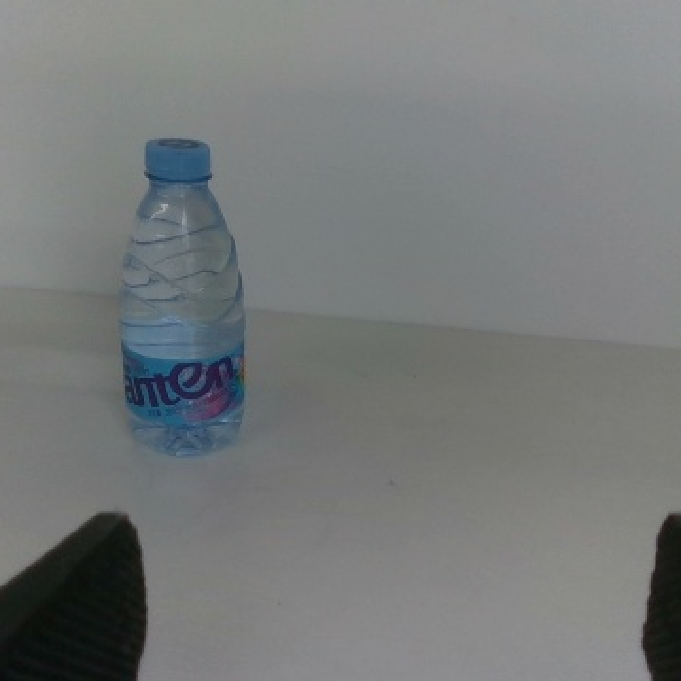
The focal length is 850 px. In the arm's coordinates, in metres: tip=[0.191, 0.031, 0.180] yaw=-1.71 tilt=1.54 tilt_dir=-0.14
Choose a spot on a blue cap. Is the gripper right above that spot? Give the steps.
Blue cap: pixel (174, 157)
Spot straight below the gripper: below the picture
Gap right in the picture ≈ -0.098 m
Gap up in the picture ≈ 0.333 m
Picture right, in the arm's axes = (cos(yaw), sin(yaw)) = (cos(-1.71), sin(-1.71)) = (-0.139, -0.990)
Picture up, in the arm's axes = (-sin(yaw), cos(yaw)) = (0.990, -0.139)
Move = gap right · picture right + gap up · picture up = -0.098 · (-0.139, -0.990) + 0.333 · (0.990, -0.139) = (0.343, 0.051) m
Target = tip + move = (0.191, 0.031) + (0.343, 0.051) = (0.534, 0.082) m
Length of the move = √(0.343² + 0.051²) = 0.347 m
Lined up (within 0.02 m)? 0.347 ≥ 0.02, so no
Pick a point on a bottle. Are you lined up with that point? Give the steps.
Bottle: pixel (182, 284)
Spot straight below the gripper: below the picture
Gap right in the picture ≈ -0.094 m
Gap up in the picture ≈ 0.322 m
Picture right, in the arm's axes = (cos(yaw), sin(yaw)) = (cos(-1.71), sin(-1.71)) = (-0.139, -0.990)
Picture up, in the arm's axes = (-sin(yaw), cos(yaw)) = (0.990, -0.139)
Move = gap right · picture right + gap up · picture up = -0.094 · (-0.139, -0.990) + 0.322 · (0.990, -0.139) = (0.332, 0.048) m
Target = tip + move = (0.191, 0.031) + (0.332, 0.048) = (0.523, 0.079) m
Length of the move = √(0.332² + 0.048²) = 0.335 m
Lined up (within 0.02 m)? 0.335 ≥ 0.02, so no
